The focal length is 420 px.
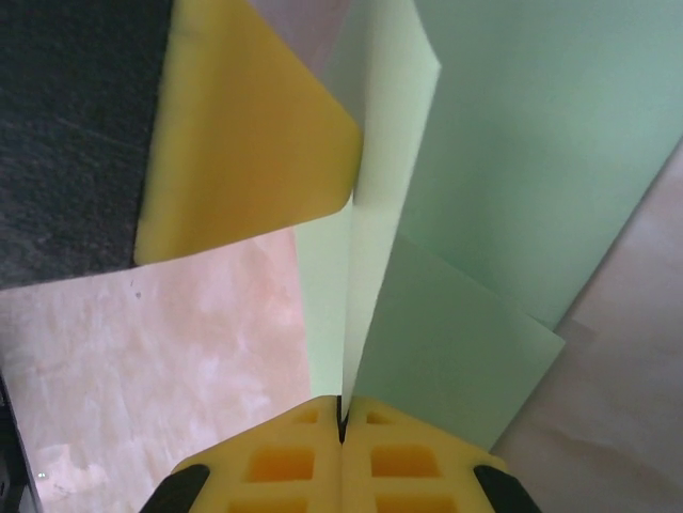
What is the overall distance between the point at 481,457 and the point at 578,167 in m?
0.060

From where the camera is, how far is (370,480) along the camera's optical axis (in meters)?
0.060

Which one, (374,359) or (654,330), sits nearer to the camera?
(654,330)

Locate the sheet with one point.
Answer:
(534, 139)

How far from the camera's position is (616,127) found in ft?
0.266

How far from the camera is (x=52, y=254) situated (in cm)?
4.8

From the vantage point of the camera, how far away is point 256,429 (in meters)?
0.076

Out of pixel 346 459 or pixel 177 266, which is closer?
pixel 346 459

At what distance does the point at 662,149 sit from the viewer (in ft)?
0.250

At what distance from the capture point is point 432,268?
0.330 feet

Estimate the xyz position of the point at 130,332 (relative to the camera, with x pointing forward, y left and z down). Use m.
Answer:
(0.207, 0.105, 0.036)

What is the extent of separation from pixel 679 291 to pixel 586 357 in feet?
0.064

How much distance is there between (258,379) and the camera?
143 mm

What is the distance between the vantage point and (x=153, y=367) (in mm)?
190

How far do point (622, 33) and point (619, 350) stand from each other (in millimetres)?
62

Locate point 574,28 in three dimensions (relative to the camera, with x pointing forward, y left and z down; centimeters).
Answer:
(8.7, -4.9, -4.9)

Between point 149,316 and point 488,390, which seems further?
point 149,316

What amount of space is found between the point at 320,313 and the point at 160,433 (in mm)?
109
